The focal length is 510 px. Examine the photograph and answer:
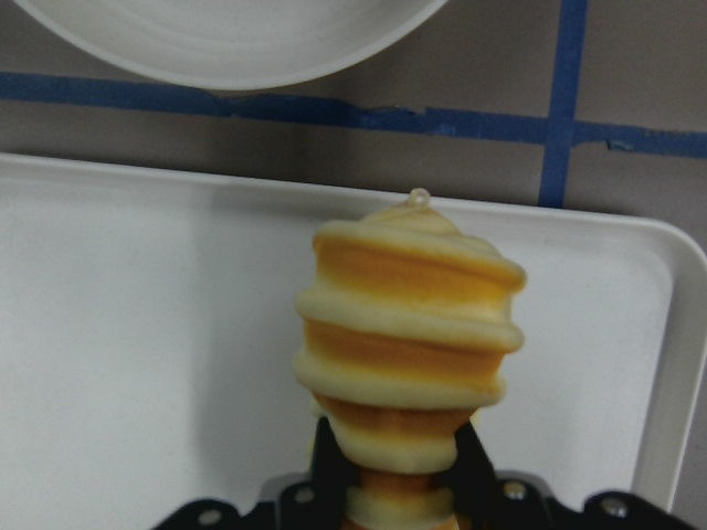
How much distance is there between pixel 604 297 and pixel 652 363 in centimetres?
3.6

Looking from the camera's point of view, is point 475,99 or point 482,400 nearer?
point 482,400

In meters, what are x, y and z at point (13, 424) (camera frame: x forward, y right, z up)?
(0.212, -0.142, -0.066)

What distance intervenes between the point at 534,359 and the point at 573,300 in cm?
2.9

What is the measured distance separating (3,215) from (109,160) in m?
0.05

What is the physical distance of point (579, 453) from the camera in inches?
8.62

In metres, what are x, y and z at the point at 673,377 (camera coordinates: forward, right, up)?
(0.211, 0.131, -0.046)

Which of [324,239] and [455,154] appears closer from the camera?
[324,239]

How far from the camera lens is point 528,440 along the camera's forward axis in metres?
0.22

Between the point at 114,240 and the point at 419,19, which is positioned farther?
the point at 114,240

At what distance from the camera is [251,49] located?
7.09 inches

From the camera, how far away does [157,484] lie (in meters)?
0.22

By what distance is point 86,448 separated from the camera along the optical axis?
21.5 cm

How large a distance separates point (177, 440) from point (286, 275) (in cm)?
8.5

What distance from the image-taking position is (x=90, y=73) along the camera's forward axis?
191mm

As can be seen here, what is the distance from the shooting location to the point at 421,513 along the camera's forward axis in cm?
12.9

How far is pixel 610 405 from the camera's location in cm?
21.5

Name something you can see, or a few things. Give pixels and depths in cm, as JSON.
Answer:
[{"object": "bread", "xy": [408, 332], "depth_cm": 12.8}, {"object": "tray", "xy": [143, 332], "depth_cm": 20.7}]
